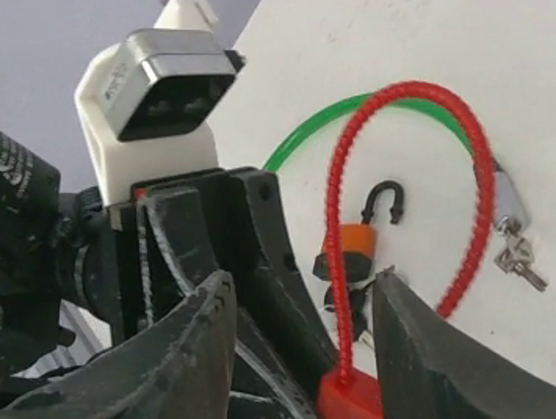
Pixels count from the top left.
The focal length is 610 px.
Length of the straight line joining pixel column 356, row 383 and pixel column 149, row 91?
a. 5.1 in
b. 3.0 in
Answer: a
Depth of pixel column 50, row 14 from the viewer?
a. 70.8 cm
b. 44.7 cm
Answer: a
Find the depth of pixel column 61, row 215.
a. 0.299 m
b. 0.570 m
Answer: a
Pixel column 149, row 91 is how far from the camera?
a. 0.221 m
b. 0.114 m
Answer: a
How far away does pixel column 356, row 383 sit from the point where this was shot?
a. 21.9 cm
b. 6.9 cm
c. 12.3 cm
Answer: a
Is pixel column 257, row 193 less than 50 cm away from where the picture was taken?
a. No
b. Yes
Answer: b
